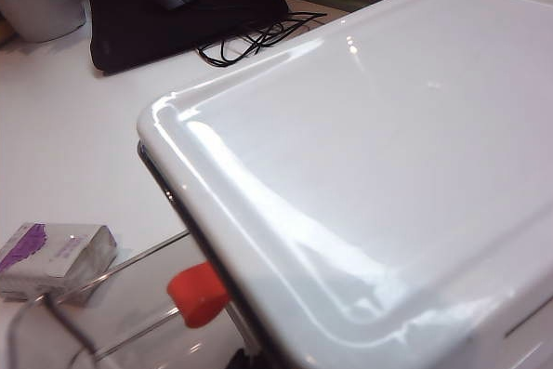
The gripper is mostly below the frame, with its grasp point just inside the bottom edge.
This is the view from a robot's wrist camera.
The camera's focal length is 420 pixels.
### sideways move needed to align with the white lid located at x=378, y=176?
3.0 centimeters to the right

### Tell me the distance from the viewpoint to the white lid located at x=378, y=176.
10.6 centimeters

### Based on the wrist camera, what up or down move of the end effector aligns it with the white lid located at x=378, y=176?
3.2 centimeters up

